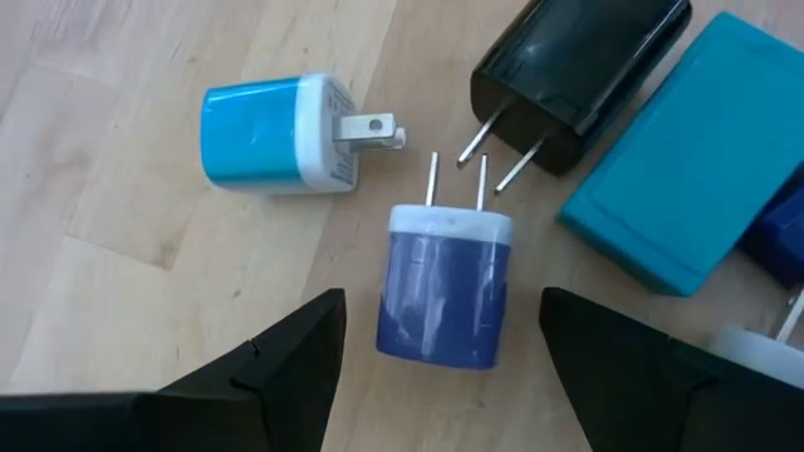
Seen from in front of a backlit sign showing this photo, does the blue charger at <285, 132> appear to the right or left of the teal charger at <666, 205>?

left

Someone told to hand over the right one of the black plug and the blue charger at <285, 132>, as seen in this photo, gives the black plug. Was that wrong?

no

